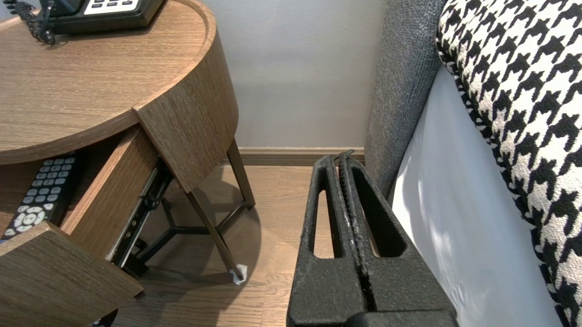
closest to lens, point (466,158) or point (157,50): point (466,158)
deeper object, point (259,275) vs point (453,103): point (259,275)
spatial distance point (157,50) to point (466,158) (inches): 16.0
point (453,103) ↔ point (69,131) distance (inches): 16.0
